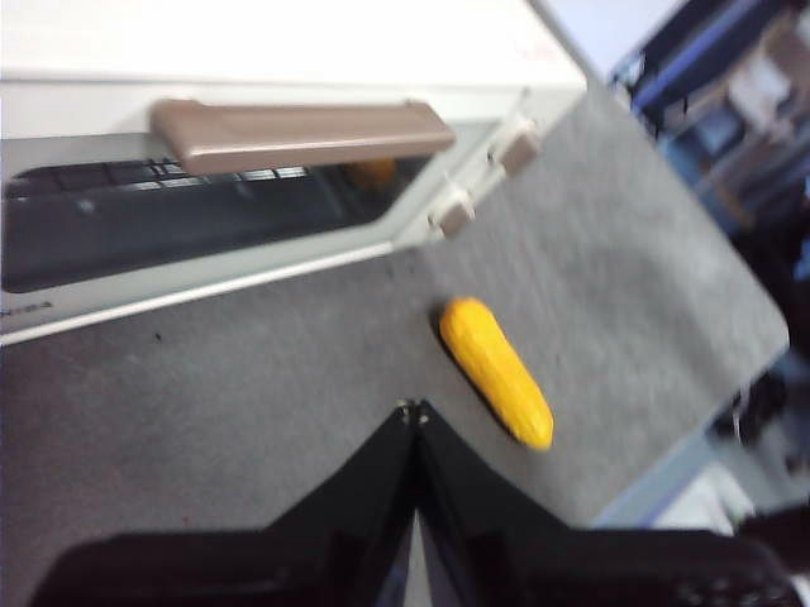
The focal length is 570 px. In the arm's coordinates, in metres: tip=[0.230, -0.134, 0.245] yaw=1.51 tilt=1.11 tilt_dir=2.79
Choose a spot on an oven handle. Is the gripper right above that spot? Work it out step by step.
Oven handle: pixel (304, 132)
Where the gripper would land: below the image
Gap right in the image ≈ -0.029 m
Gap up in the image ≈ 0.136 m
Image right, in the arm's axes = (cos(yaw), sin(yaw)) = (cos(1.51), sin(1.51)) = (0.061, 0.998)
Image up, in the arm's axes = (-sin(yaw), cos(yaw)) = (-0.998, 0.061)
Move = gap right × image right + gap up × image up = -0.029 × (0.061, 0.998) + 0.136 × (-0.998, 0.061) = (-0.137, -0.021) m
Target = tip + move = (0.230, -0.134) + (-0.137, -0.021) = (0.093, -0.155) m
Distance to move = √((-0.137)² + (-0.021)²) = 0.139 m
Lined up (within 0.02 m)? 0.139 ≥ 0.02, so no
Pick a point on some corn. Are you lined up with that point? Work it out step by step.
Corn: pixel (498, 373)
Where the gripper would land: below the image
Gap right in the image ≈ 0.185 m
Gap up in the image ≈ 0.183 m
Image right, in the arm's axes = (cos(yaw), sin(yaw)) = (cos(1.51), sin(1.51)) = (0.061, 0.998)
Image up, in the arm's axes = (-sin(yaw), cos(yaw)) = (-0.998, 0.061)
Move = gap right × image right + gap up × image up = 0.185 × (0.061, 0.998) + 0.183 × (-0.998, 0.061) = (-0.171, 0.196) m
Target = tip + move = (0.230, -0.134) + (-0.171, 0.196) = (0.059, 0.062) m
Distance to move = √((-0.171)² + 0.196²) = 0.260 m
Lined up (within 0.02 m)? 0.260 ≥ 0.02, so no
